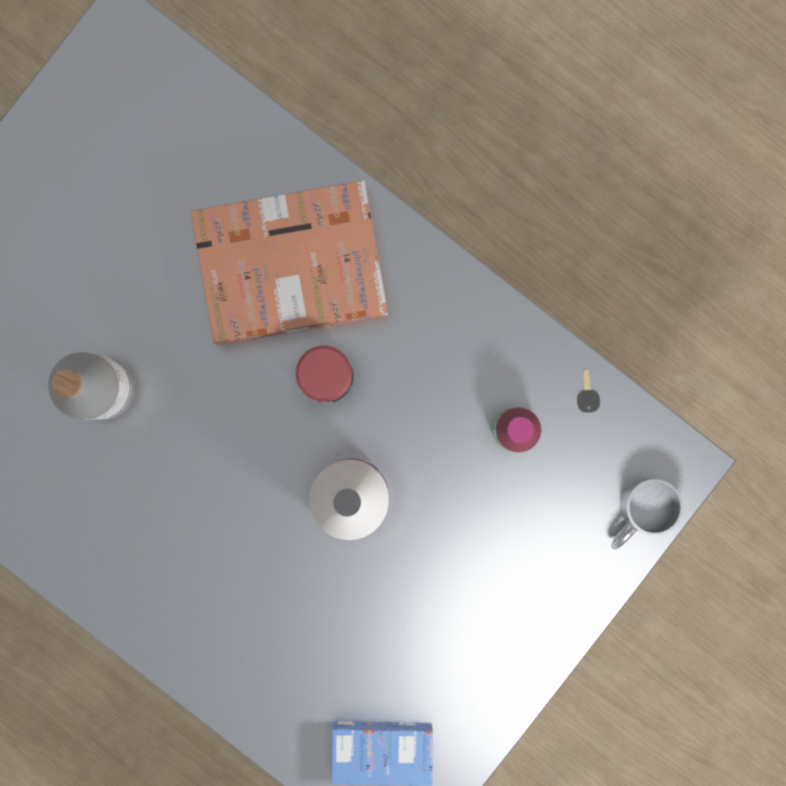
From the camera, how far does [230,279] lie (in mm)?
2500

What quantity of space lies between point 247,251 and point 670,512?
0.605 metres

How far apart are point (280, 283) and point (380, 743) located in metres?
0.559

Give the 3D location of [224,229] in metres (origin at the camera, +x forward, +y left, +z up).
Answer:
(2.501, 0.201, 0.194)

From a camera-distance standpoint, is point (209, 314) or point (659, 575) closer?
point (209, 314)

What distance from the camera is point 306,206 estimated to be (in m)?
2.501

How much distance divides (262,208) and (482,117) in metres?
0.857

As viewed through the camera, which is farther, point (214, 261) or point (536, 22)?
point (536, 22)

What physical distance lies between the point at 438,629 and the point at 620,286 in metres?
0.892

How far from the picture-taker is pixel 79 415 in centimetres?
237.5

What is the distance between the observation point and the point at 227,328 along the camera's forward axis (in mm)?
2499

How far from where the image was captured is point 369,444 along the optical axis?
101.16 inches

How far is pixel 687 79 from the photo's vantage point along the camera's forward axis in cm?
327.9

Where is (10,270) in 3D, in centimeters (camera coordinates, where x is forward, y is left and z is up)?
(257.3, 46.8, 15.0)

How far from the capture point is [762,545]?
3267mm

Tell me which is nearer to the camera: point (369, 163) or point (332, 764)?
point (332, 764)

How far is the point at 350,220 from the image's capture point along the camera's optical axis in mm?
2501
